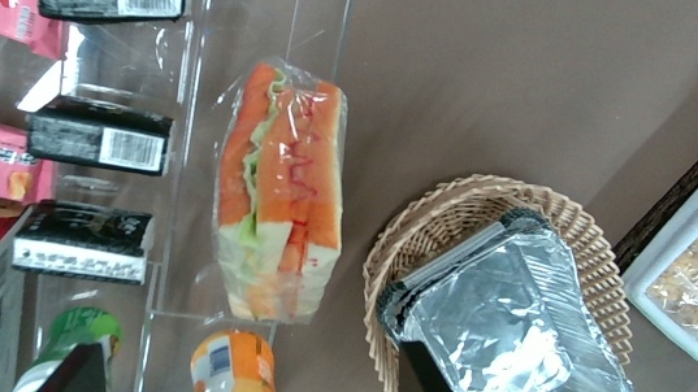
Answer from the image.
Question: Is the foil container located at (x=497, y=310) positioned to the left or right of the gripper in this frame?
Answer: Right.

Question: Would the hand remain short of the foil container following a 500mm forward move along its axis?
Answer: No.

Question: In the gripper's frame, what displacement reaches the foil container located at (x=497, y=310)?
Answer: 198mm to the right, 108mm down, 287mm forward.

